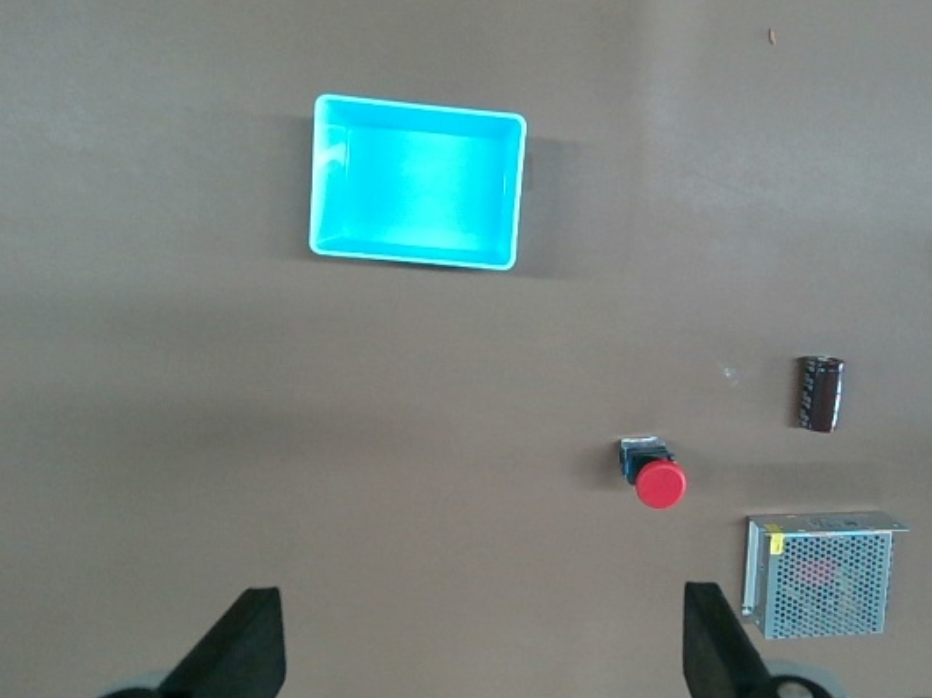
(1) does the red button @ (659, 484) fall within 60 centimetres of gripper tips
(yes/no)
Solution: yes
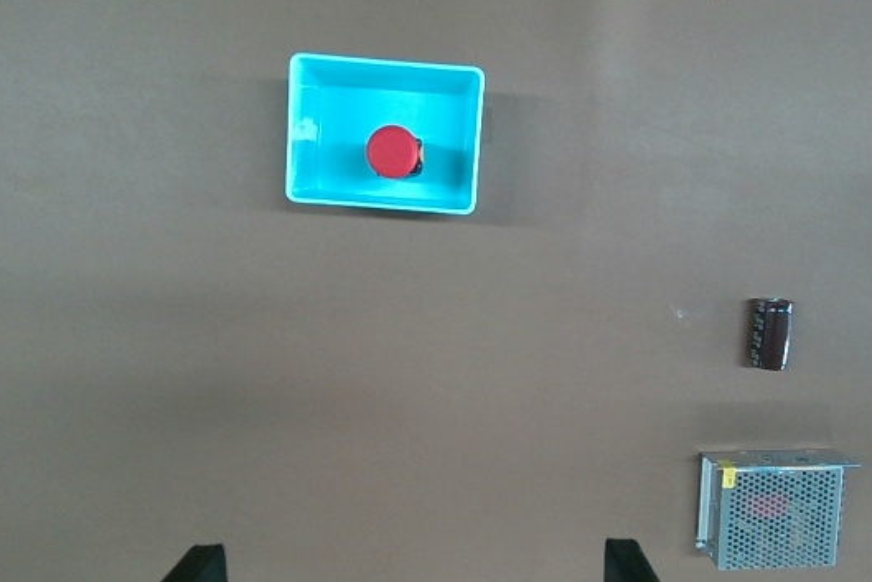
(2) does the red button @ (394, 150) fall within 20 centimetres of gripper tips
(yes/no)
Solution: no
